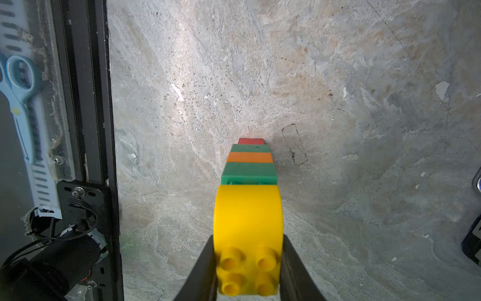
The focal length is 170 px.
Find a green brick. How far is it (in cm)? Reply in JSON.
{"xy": [241, 172], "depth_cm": 10.1}
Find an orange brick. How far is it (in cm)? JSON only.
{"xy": [236, 157], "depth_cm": 12.2}
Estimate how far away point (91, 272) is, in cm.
29.8
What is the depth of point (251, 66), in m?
0.20
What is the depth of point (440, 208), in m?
0.25
